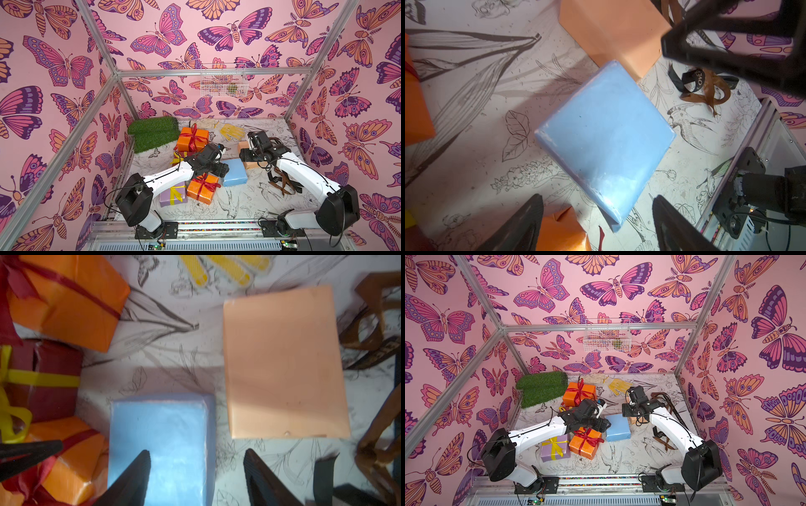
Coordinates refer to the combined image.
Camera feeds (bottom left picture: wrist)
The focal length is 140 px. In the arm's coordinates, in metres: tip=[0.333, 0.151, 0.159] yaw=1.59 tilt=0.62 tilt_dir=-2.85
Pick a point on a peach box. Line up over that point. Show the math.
Peach box: pixel (284, 364)
Going straight down, the gripper lands at: (209, 432)
Gap right in the image ≈ 0.089 m
Gap up in the image ≈ 0.076 m
Image right, in the arm's axes = (cos(yaw), sin(yaw)) = (cos(1.59), sin(1.59)) = (-0.019, 1.000)
Image up, in the arm's axes = (-sin(yaw), cos(yaw)) = (-1.000, -0.019)
Move = gap right * image right + gap up * image up = 0.089 * (-0.019, 1.000) + 0.076 * (-1.000, -0.019) = (-0.078, 0.088) m
Goal = tip + move = (0.333, 0.151) + (-0.078, 0.088) = (0.255, 0.239) m
Distance to move = sqrt((-0.078)^2 + 0.088^2) = 0.118 m
Lined up before the move (within 0.02 m)? 0.118 >= 0.02, so no
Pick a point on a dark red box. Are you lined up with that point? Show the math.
Dark red box: pixel (51, 394)
Going straight down, the gripper lands at: (209, 432)
Gap right in the image ≈ -0.272 m
Gap up in the image ≈ 0.039 m
Image right, in the arm's axes = (cos(yaw), sin(yaw)) = (cos(1.59), sin(1.59)) = (-0.019, 1.000)
Image up, in the arm's axes = (-sin(yaw), cos(yaw)) = (-1.000, -0.019)
Move = gap right * image right + gap up * image up = -0.272 * (-0.019, 1.000) + 0.039 * (-1.000, -0.019) = (-0.034, -0.273) m
Goal = tip + move = (0.333, 0.151) + (-0.034, -0.273) = (0.299, -0.122) m
Distance to move = sqrt((-0.034)^2 + (-0.273)^2) = 0.275 m
Lined up (within 0.02 m)? 0.275 >= 0.02, so no
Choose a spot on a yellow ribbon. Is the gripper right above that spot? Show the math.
Yellow ribbon: pixel (43, 380)
Going straight down, the gripper lands at: (209, 432)
Gap right in the image ≈ -0.270 m
Gap up in the image ≈ 0.061 m
Image right, in the arm's axes = (cos(yaw), sin(yaw)) = (cos(1.59), sin(1.59)) = (-0.019, 1.000)
Image up, in the arm's axes = (-sin(yaw), cos(yaw)) = (-1.000, -0.019)
Move = gap right * image right + gap up * image up = -0.270 * (-0.019, 1.000) + 0.061 * (-1.000, -0.019) = (-0.056, -0.271) m
Goal = tip + move = (0.333, 0.151) + (-0.056, -0.271) = (0.277, -0.120) m
Distance to move = sqrt((-0.056)^2 + (-0.271)^2) = 0.277 m
Lined up (within 0.02 m)? 0.277 >= 0.02, so no
